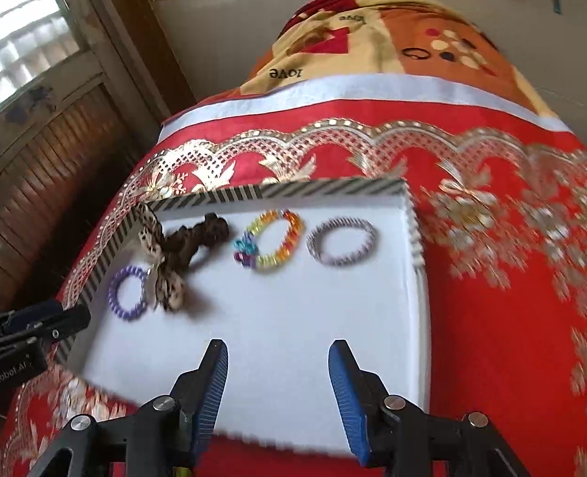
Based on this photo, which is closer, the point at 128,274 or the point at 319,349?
the point at 319,349

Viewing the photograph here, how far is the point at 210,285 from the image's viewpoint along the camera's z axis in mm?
263

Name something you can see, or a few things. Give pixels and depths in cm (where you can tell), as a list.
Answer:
- rainbow chain bracelet [271, 243]
- brown scrunchie [201, 230]: 28.7 cm
- leopard-print bow [164, 266]: 25.8 cm
- purple bead bracelet [127, 292]
- silver bracelet [342, 241]

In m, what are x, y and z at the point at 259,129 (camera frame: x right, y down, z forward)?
(-0.046, -0.155, 0.387)

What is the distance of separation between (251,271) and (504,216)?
269mm

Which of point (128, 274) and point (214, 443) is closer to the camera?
point (214, 443)

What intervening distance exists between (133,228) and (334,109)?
0.305 m

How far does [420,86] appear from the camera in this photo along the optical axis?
32.9 centimetres

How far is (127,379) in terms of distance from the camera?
0.210 m

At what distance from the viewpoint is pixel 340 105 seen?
355mm

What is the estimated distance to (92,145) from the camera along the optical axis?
49.9 centimetres

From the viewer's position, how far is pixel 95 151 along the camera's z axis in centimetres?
51.1

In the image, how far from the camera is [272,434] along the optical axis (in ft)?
0.534

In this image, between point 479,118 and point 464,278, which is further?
point 479,118

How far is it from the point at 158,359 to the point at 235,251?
5.11 inches

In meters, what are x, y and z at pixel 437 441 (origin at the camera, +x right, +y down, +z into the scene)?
(0.041, 0.054, 0.057)

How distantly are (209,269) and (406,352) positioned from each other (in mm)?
196

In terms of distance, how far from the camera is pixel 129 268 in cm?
29.6
